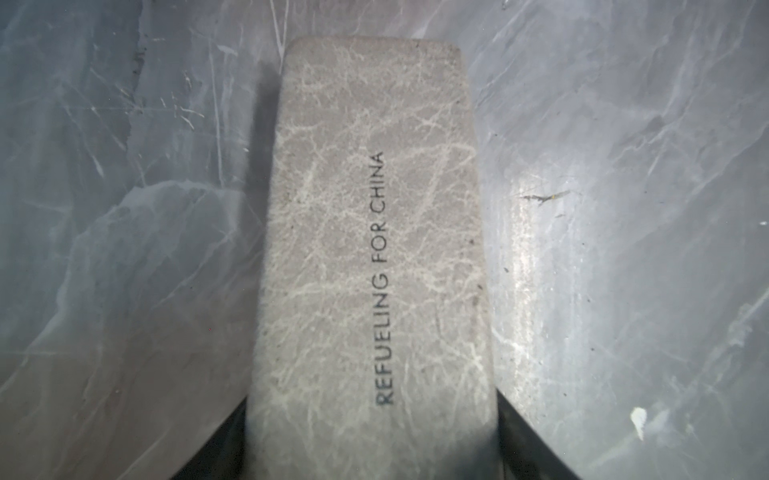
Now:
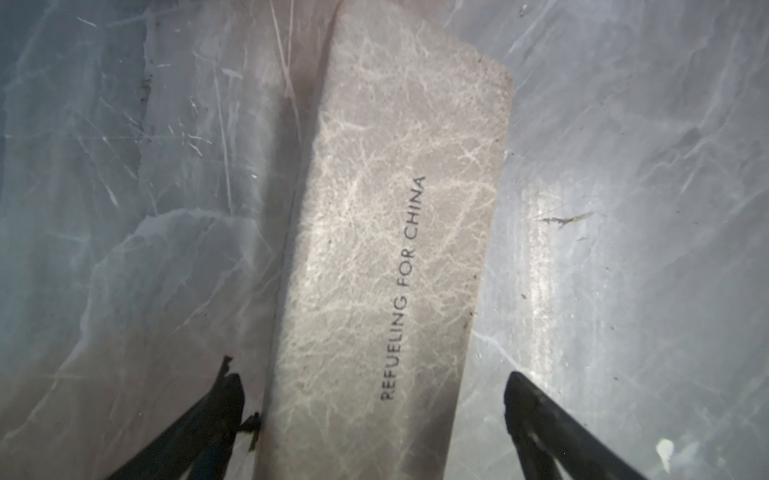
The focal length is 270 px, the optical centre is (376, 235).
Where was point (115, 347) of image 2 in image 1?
[94, 321]
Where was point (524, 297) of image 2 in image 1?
[507, 270]
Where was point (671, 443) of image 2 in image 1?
[644, 411]
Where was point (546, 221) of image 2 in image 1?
[526, 198]
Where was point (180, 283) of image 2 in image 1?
[166, 255]
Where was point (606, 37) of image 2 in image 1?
[580, 32]
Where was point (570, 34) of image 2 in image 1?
[547, 27]
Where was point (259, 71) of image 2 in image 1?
[254, 48]
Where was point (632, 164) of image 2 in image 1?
[604, 147]
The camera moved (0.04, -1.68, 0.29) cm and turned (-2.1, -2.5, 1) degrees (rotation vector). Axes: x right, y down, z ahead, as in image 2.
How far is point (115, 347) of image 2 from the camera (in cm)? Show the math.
Match in image 1: (94, 321)
Lens distortion: small
With the camera's turn undone = (94, 321) rotated by (2.1, 2.5, -1) degrees = (122, 311)
Disparity in y = 311 − 347 = -36 px
Pixels from centre = 311 − 235 = 76 px
Depth = (focal length × move down − pixels from centre × move ahead) / disparity = (270 × (-1.68) − 76 × 0.29) / (-36) = (-453.6 − 22.04) / (-36) = -475.64 / (-36) = 13.2 cm
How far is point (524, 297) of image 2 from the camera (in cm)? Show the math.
Match in image 1: (507, 270)
Lens distortion: small
With the camera's turn undone = (507, 270) rotated by (2.1, 2.5, -1) degrees = (522, 258)
Disparity in y = 258 − 297 = -39 px
Pixels from centre = 258 − 235 = 23 px
Depth = (focal length × move down − pixels from centre × move ahead) / disparity = (270 × (-1.68) − 23 × 0.29) / (-39) = (-453.6 − 6.67) / (-39) = -460.27 / (-39) = 11.8 cm
